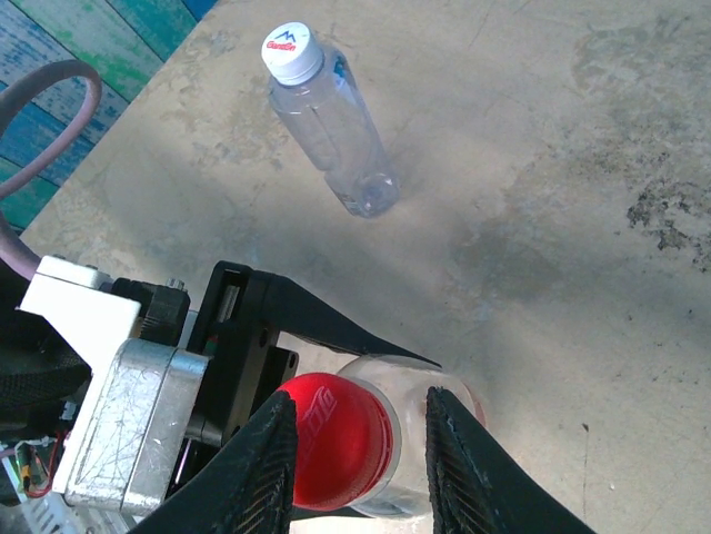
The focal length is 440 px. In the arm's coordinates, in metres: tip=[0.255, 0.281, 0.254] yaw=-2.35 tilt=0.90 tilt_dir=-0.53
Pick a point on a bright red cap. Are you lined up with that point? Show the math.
Bright red cap: pixel (334, 439)
Going straight down, the gripper lands at: (380, 416)
Gap right in the image ≈ -0.009 m
Gap up in the image ≈ -0.006 m
Image right, in the arm's axes = (cos(yaw), sin(yaw)) = (cos(-2.35), sin(-2.35)) = (-0.703, -0.711)
Image up, in the arm's axes = (-sin(yaw), cos(yaw)) = (0.711, -0.703)
Move = gap right × image right + gap up × image up = -0.009 × (-0.703, -0.711) + (-0.006) × (0.711, -0.703) = (0.002, 0.011) m
Goal = tip + move = (0.255, 0.281) + (0.002, 0.011) = (0.257, 0.292) m
Distance to move = √(0.002² + 0.011²) = 0.011 m
Lined up (within 0.02 m)? 0.011 < 0.02, so yes
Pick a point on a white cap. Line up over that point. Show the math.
White cap: pixel (292, 50)
Going straight down, the gripper lands at: (380, 416)
Gap right in the image ≈ -0.060 m
Gap up in the image ≈ 0.196 m
Image right, in the arm's axes = (cos(yaw), sin(yaw)) = (cos(-2.35), sin(-2.35)) = (-0.703, -0.711)
Image up, in the arm's axes = (-sin(yaw), cos(yaw)) = (0.711, -0.703)
Move = gap right × image right + gap up × image up = -0.060 × (-0.703, -0.711) + 0.196 × (0.711, -0.703) = (0.182, -0.095) m
Goal = tip + move = (0.255, 0.281) + (0.182, -0.095) = (0.437, 0.186) m
Distance to move = √(0.182² + (-0.095)²) = 0.205 m
Lined up before the move (within 0.02 m)? 0.205 ≥ 0.02, so no
